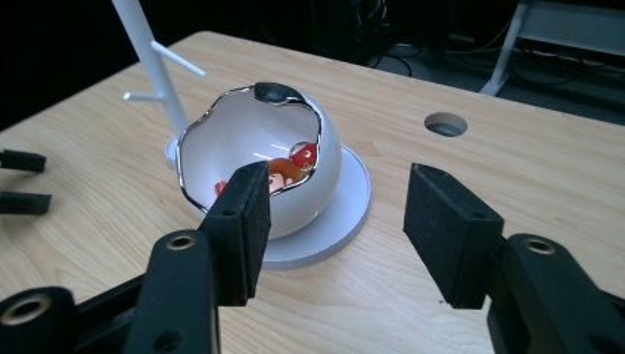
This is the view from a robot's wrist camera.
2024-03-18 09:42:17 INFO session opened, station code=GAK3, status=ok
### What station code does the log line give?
GAK3

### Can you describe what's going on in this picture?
Black gripper fingers reach toward a glossy white egg-shaped bowl with a jagged silvery rim, which holds a small colourful figure. The bowl sits on a round pale base, with a white post with pegs standing behind it. The background is dark, with some cables and furniture legs.

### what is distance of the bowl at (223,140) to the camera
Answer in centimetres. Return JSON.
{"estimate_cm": 30.4}

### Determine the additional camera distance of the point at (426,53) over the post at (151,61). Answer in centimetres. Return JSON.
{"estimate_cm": 146.4}

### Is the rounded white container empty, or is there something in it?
It isn't empty; there is a small figure with red and orange-brown parts inside.

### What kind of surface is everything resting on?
Everything is on a light wood-grain tabletop.

